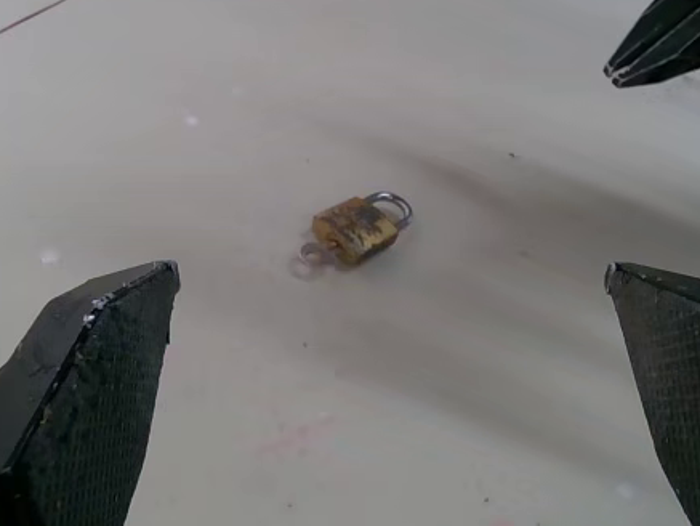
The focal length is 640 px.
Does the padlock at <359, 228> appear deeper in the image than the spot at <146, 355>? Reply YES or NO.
YES
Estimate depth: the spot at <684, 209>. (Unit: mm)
around 302 mm
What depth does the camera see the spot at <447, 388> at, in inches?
around 7.3 in
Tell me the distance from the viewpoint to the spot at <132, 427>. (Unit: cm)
around 8.1 cm
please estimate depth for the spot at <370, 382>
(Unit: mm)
around 181 mm
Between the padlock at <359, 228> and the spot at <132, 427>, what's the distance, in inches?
around 5.7 in
